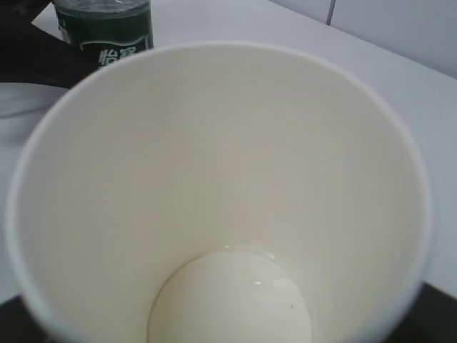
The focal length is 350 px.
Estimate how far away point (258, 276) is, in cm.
15.5
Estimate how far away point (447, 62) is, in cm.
36.9
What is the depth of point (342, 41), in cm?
43.5
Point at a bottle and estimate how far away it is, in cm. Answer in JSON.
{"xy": [110, 30], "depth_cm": 21.6}
